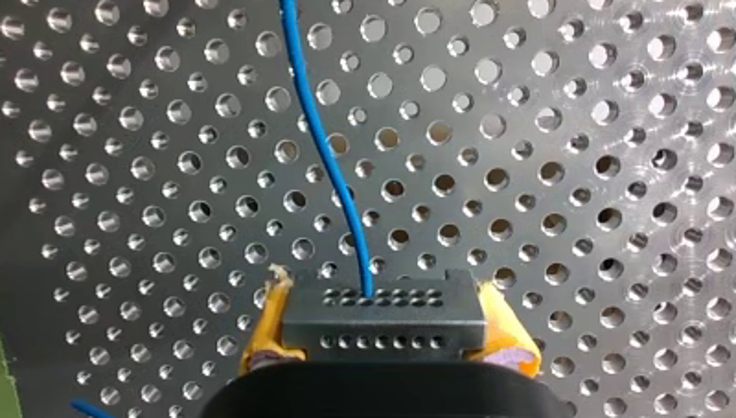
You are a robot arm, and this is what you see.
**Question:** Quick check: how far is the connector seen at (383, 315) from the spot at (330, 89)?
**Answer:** ~12.6 cm

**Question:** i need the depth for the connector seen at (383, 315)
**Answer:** ~11.0 cm

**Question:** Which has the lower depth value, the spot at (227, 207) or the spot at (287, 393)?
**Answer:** the spot at (287, 393)

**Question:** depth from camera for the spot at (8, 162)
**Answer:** ~23.3 cm

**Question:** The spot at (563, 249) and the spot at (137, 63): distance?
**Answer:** ~18.1 cm

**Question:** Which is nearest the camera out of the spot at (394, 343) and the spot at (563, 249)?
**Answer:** the spot at (394, 343)

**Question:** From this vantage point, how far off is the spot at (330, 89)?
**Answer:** ~21.6 cm

